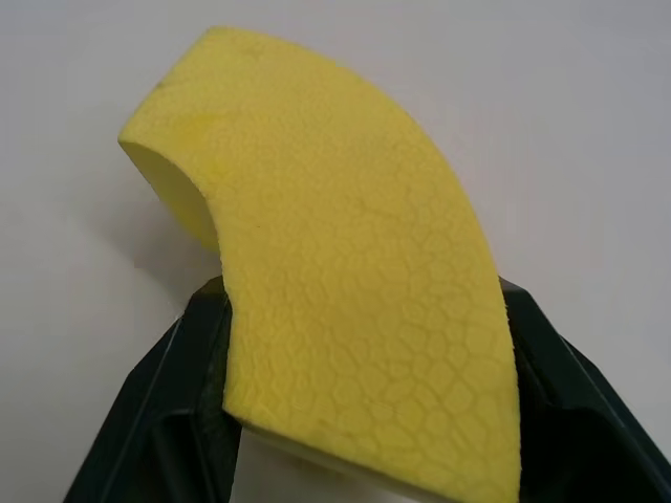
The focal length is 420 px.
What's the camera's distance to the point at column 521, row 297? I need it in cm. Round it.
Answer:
7 centimeters
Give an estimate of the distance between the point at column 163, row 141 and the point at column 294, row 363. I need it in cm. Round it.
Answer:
5 centimeters
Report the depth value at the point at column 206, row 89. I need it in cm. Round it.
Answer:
9 centimeters
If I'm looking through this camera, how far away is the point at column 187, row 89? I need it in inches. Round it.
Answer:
3 inches
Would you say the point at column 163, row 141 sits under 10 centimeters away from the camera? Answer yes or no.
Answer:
yes
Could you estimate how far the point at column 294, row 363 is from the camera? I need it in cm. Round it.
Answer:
6 centimeters
